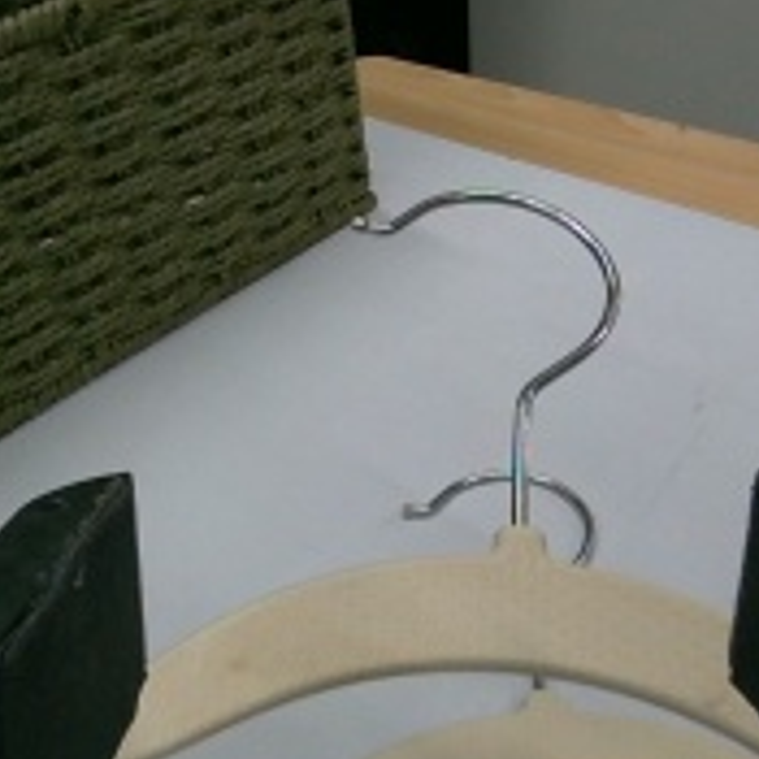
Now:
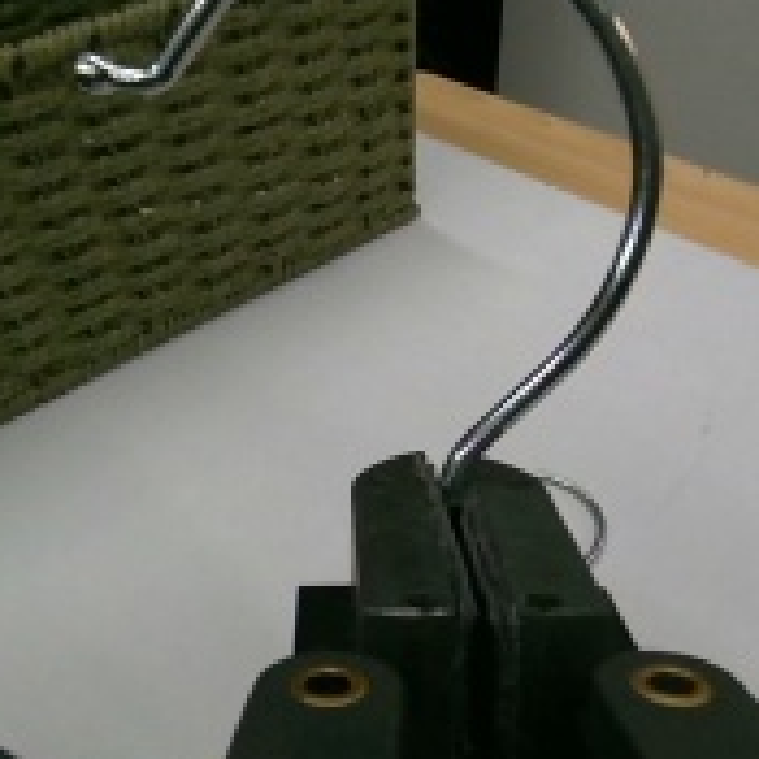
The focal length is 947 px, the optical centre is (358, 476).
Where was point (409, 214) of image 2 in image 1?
[366, 205]
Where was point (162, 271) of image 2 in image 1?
[99, 292]
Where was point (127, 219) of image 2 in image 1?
[53, 240]
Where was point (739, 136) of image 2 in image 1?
[724, 91]
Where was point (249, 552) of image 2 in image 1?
[206, 591]
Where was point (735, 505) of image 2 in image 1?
[736, 489]
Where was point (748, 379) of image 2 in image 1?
[741, 347]
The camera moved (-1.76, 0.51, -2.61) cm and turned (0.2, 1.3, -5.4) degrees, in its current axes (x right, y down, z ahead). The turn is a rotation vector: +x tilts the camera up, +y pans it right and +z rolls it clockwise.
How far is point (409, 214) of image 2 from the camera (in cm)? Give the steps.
In image 1: (366, 205)
Lens distortion: small
With the camera's turn undone = (366, 205) rotated by (-0.2, -1.3, 5.4) degrees = (370, 210)
Disparity in x = 370 - 409 = -39 px
Pixels from centre = 370 - 358 = 12 px
Depth = (focal length * move right - pixels from centre * move ahead) / disparity = (947 * (-1.76) - 12 * (-2.61)) / (-39) = (-1666.72 - (-31.32)) / (-39) = -1635.4 / (-39) = 41.9 cm
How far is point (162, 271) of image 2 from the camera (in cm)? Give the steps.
In image 1: (99, 292)
Lens distortion: small
With the camera's turn undone = (99, 292) rotated by (-0.2, -1.3, 5.4) degrees = (94, 270)
Disparity in x = 94 - 162 = -68 px
Pixels from centre = 94 - 358 = -264 px
Depth = (focal length * move right - pixels from centre * move ahead) / disparity = (947 * (-1.76) - (-264) * (-2.61)) / (-68) = (-1666.72 - 689.04) / (-68) = -2355.76 / (-68) = 34.6 cm
